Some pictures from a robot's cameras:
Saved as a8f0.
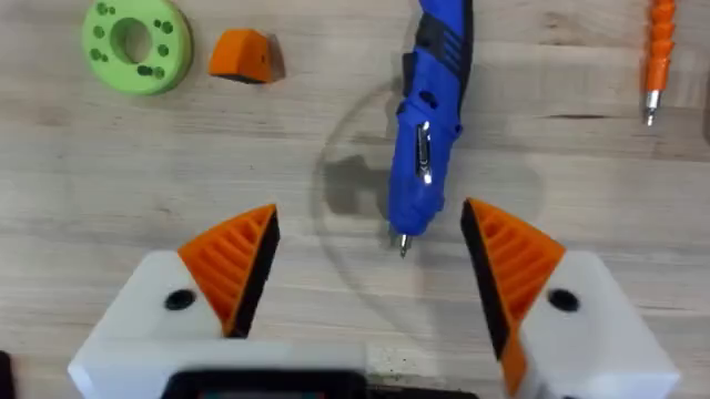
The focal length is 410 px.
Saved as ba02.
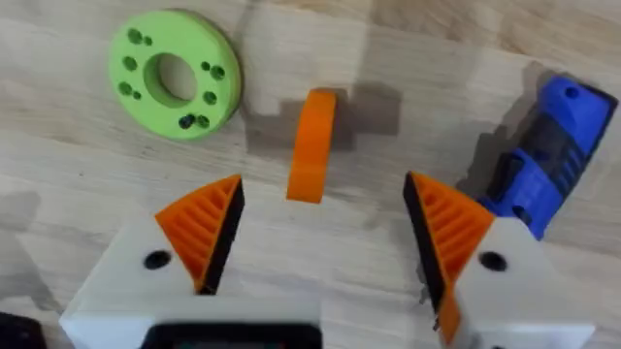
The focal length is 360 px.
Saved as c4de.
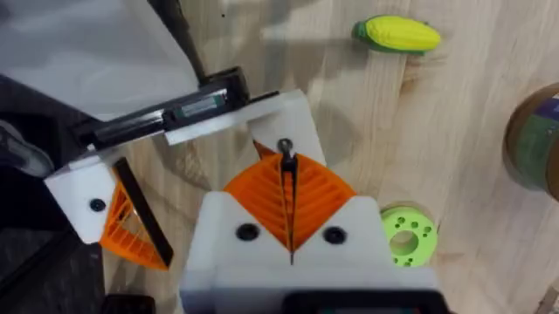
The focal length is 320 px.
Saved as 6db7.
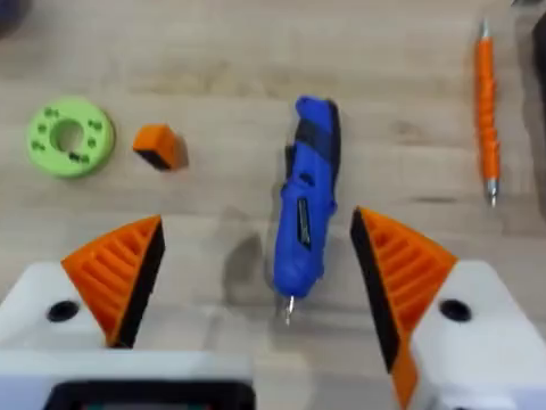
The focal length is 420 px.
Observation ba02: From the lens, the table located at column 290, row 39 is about 0.242m away.
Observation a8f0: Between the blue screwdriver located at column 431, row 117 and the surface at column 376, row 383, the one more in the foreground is the blue screwdriver located at column 431, row 117.
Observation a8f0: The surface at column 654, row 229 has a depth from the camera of 0.367m.
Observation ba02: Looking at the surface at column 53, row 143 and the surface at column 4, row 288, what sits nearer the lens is the surface at column 53, row 143.
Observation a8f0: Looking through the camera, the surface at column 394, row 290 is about 0.394m away.
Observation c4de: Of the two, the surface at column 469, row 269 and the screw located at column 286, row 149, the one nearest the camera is the screw located at column 286, row 149.
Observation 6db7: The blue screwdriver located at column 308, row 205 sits 0.395m from the camera.
